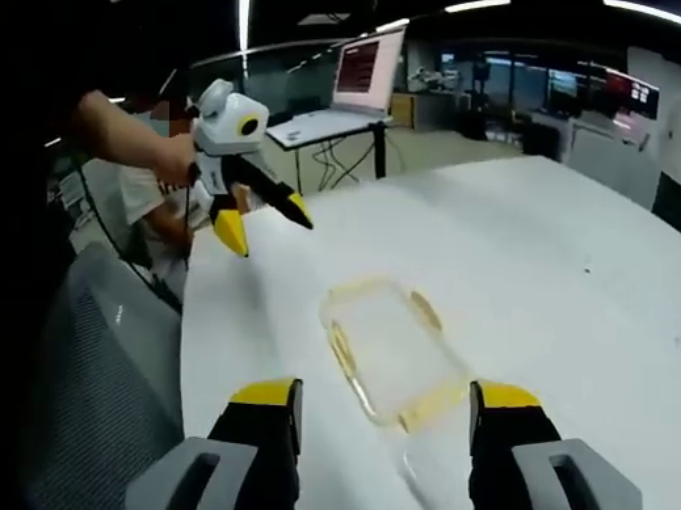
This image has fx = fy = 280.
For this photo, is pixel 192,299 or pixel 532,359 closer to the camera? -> pixel 532,359
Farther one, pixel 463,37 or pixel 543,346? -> pixel 463,37
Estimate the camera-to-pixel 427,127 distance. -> 183 inches
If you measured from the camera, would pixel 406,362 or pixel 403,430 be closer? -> pixel 403,430
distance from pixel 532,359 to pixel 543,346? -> 1 inch
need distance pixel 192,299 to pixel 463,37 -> 223 inches
